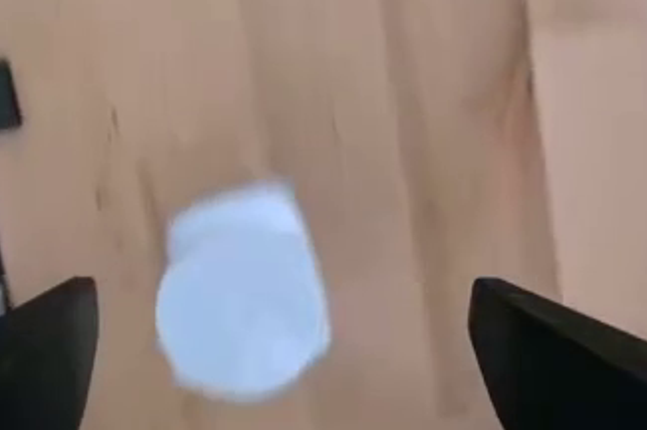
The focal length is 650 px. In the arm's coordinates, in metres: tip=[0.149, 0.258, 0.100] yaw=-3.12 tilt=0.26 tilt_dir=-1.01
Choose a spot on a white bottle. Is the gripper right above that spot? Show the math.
White bottle: pixel (241, 303)
Where the gripper would land: (299, 250)
Offset right in the picture ≈ -0.012 m
Offset up in the picture ≈ -0.012 m
Picture right, in the arm's axes = (cos(yaw), sin(yaw)) = (cos(-3.12), sin(-3.12)) = (-1.000, -0.022)
Picture up, in the arm's axes = (-sin(yaw), cos(yaw)) = (0.022, -1.000)
Move = offset right · picture right + offset up · picture up = -0.012 · (-1.000, -0.022) + (-0.012) · (0.022, -1.000) = (0.012, 0.012) m
New position = tip + move = (0.149, 0.258) + (0.012, 0.012) = (0.161, 0.270) m
Distance to move = √(0.012² + 0.012²) = 0.017 m
Lined up (within 0.02 m)? 0.017 < 0.02, so yes
